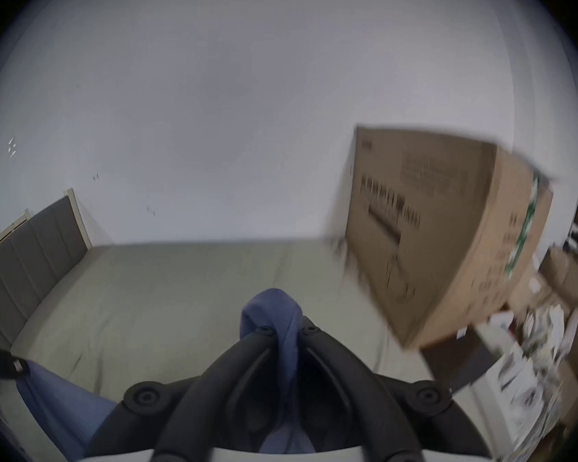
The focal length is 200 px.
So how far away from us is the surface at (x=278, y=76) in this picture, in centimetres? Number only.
58.7
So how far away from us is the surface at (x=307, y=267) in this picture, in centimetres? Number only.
72.3
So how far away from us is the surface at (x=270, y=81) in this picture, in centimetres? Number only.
59.5
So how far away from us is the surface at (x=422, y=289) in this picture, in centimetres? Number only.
34.4
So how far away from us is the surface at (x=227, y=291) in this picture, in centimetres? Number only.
59.6
